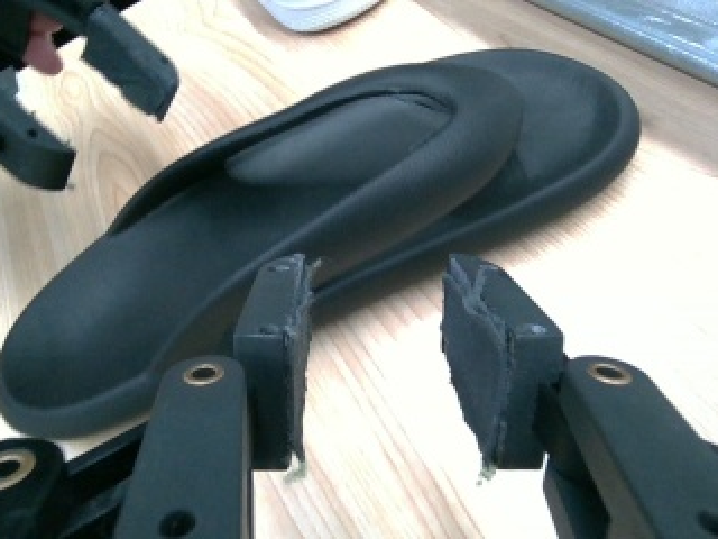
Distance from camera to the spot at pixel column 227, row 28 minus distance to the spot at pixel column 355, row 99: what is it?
~16.0cm
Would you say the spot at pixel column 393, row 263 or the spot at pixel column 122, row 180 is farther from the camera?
the spot at pixel column 122, row 180
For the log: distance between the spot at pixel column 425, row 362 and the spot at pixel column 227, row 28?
~29.0cm
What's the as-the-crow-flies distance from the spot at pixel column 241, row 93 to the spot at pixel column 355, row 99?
~14.2cm
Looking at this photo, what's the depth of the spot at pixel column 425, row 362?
~18.1cm
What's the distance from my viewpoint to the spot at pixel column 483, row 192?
~18.9cm
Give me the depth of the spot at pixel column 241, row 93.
~30.0cm
